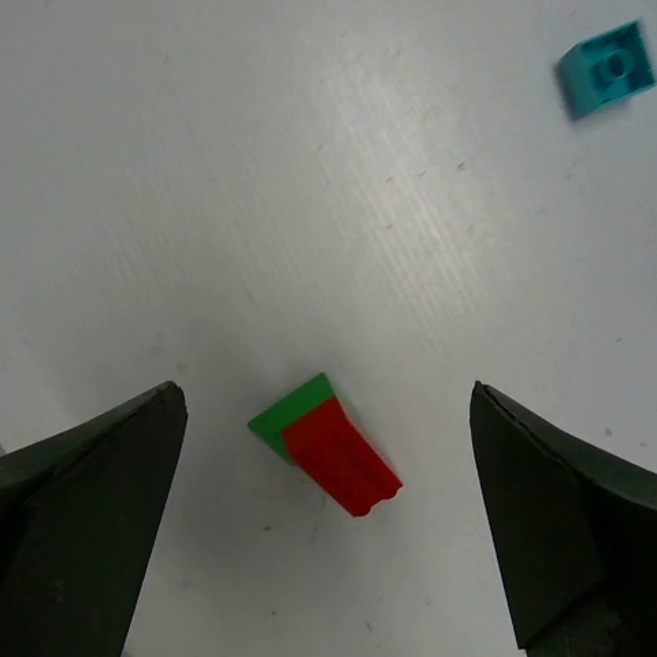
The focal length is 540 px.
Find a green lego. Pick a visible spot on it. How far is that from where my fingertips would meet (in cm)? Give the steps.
Where the fingertips would meet: pixel (326, 396), depth ≈ 14.9 cm
Green lego: pixel (316, 390), depth ≈ 26.8 cm
Ahead = object depth - fingertip depth = 26.8 - 14.9 = 11.9 cm
Right of the fingertips ≈ -1.0 cm
Down from the fingertips ≈ 1.0 cm
Total distance = √(ahead² + right² + down²) = √(11.9² + (-1.0)² + 1.0²) = 12.0 cm
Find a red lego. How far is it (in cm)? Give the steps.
Location: (323, 441)
Opposite edges: (316, 480), (366, 441)
Apparent span = √((366 - 316)² + (480 - 441)²) = 63 px
Actual span ≈ 3.0 cm
Distance from the camera = focal length · actual span / apparent span = 540 · 3.0 / 63 = 25.7 cm
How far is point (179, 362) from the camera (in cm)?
28.5
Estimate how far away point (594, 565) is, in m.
0.076
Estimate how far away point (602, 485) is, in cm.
8.1
